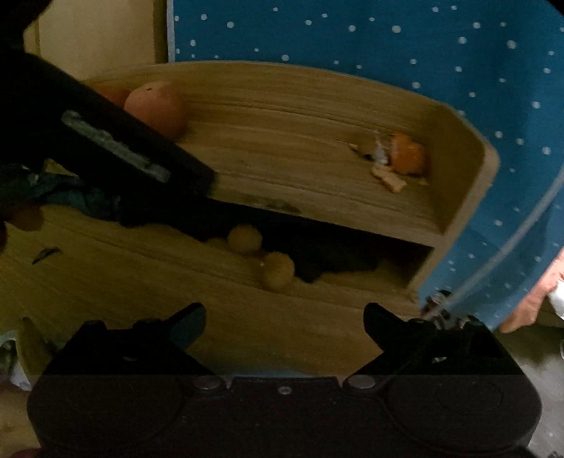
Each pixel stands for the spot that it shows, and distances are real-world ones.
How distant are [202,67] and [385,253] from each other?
25.1 centimetres

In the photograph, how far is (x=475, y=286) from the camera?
11.10 inches

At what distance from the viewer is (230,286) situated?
0.667 ft

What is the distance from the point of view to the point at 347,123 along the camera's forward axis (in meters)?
0.224

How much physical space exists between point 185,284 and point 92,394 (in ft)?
0.538

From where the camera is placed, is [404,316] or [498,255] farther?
[498,255]

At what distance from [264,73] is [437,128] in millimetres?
163

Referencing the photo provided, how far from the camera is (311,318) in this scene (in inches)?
7.51

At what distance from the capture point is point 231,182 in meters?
0.186

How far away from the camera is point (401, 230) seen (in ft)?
0.562

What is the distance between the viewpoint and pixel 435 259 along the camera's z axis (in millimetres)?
181

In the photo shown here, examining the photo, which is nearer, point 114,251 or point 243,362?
point 243,362

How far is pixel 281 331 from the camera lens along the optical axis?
0.182m

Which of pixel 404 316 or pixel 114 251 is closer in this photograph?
pixel 404 316

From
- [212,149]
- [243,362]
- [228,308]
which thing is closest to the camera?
[243,362]

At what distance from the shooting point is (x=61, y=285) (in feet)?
0.593

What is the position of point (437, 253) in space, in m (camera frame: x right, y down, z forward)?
(0.115, 0.008, 0.177)

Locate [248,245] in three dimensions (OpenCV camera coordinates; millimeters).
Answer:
(-30, 3, 215)

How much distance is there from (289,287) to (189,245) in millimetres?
97

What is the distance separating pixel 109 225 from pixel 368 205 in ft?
0.829

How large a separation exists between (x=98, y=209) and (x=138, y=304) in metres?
0.128

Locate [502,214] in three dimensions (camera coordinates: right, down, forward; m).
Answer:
(0.226, -0.029, 0.205)

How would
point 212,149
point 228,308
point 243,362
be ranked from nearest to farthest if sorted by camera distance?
point 243,362, point 228,308, point 212,149
